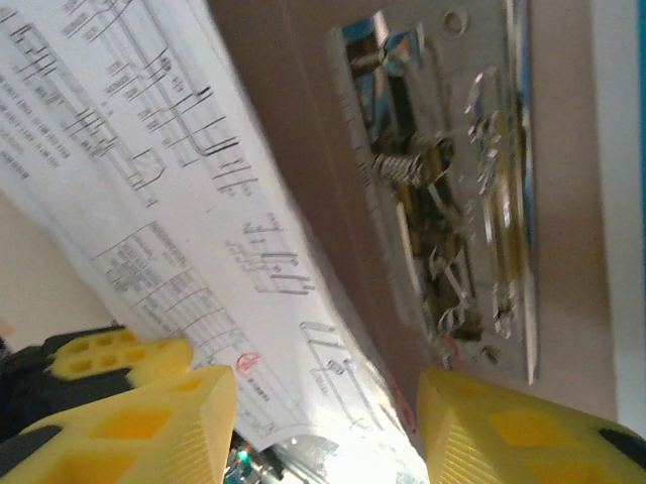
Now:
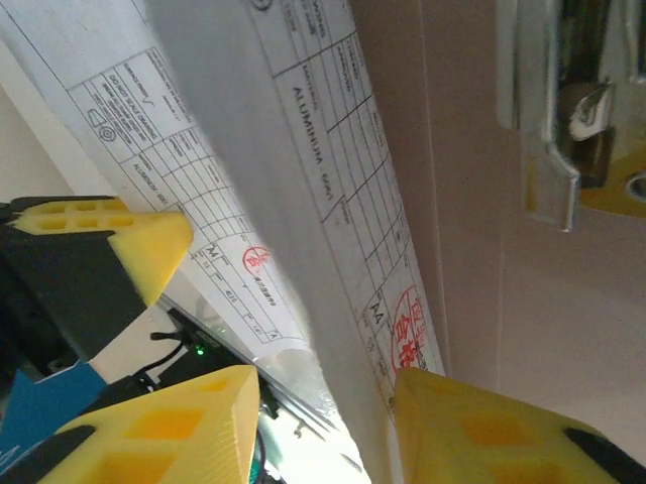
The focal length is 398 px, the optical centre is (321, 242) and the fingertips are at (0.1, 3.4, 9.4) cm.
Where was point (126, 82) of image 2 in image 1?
[134, 248]
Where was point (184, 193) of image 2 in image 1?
[183, 320]
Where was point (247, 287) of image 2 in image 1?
[243, 389]
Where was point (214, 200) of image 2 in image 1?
[209, 321]
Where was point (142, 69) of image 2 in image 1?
[146, 237]
